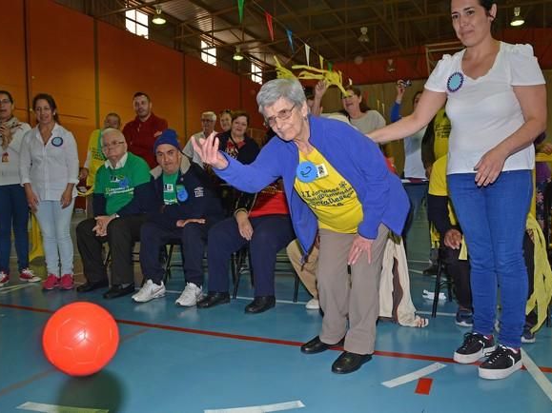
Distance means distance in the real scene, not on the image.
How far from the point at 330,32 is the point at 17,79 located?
1121 centimetres

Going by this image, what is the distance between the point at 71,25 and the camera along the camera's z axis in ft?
43.7

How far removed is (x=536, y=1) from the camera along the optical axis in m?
13.6

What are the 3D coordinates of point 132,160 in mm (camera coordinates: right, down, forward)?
(-1309, -421, 4383)

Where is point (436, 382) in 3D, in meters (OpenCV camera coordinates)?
(0.73, 0.81, 2.19)

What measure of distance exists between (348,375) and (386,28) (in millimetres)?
16452

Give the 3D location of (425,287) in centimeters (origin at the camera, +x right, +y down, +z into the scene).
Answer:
(132, 72, 422)

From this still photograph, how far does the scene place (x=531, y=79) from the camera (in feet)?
6.58

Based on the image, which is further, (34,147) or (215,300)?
(34,147)

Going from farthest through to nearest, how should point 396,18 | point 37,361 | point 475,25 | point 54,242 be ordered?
point 396,18, point 54,242, point 37,361, point 475,25

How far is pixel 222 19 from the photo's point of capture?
1698cm

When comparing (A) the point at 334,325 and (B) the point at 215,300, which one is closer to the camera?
(A) the point at 334,325

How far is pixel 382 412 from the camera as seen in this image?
75.4 inches

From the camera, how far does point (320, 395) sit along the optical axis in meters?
2.11

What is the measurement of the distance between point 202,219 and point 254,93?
17097mm

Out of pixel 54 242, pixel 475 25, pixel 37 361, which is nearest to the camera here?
pixel 475 25

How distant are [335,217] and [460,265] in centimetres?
104

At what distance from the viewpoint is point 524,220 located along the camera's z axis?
7.03 ft

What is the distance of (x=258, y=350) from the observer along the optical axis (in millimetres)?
2718

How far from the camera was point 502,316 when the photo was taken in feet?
7.43

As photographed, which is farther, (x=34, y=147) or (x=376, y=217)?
(x=34, y=147)

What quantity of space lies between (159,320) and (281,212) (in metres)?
1.23

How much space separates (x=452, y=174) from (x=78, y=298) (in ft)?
10.7
